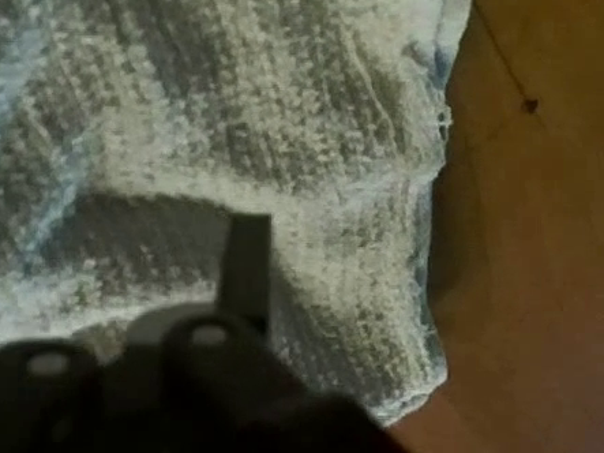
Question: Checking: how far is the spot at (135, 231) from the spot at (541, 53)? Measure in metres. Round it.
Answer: roughly 0.13 m

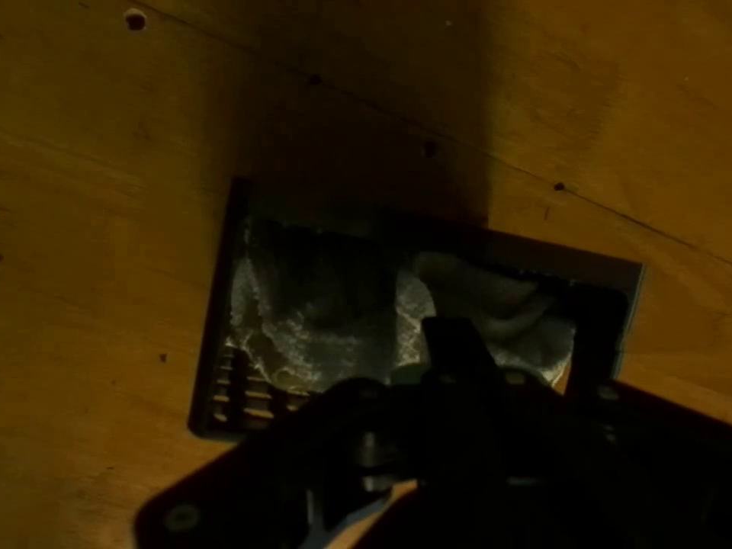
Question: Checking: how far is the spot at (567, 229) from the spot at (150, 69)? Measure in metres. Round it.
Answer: roughly 0.24 m

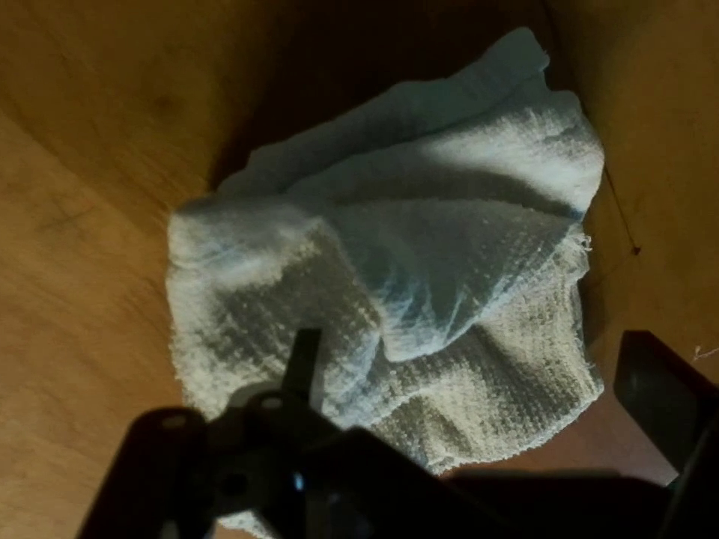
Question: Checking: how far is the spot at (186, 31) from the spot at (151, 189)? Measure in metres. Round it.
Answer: roughly 0.05 m

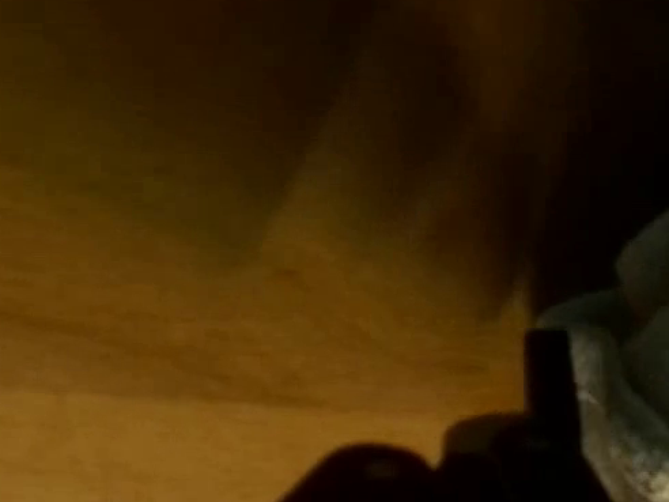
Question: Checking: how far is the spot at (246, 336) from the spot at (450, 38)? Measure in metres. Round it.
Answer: roughly 0.05 m

